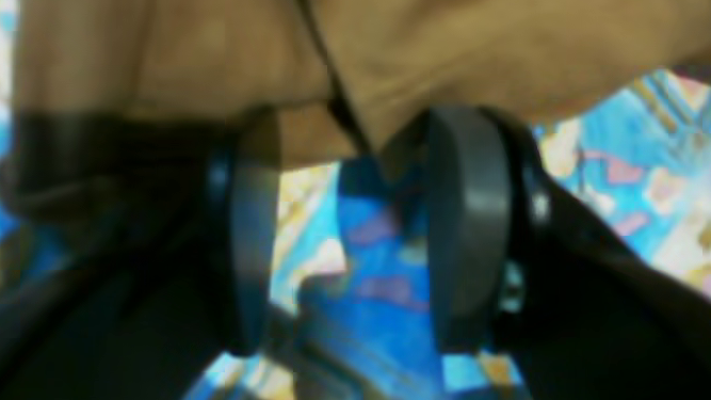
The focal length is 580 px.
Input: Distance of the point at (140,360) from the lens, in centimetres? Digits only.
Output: 8.2
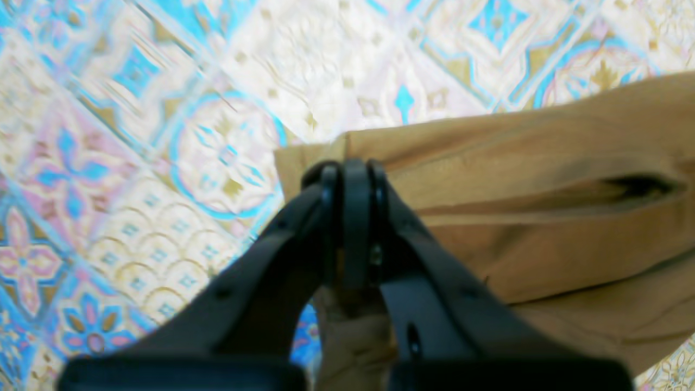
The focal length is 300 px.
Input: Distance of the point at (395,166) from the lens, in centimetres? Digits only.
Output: 17.5
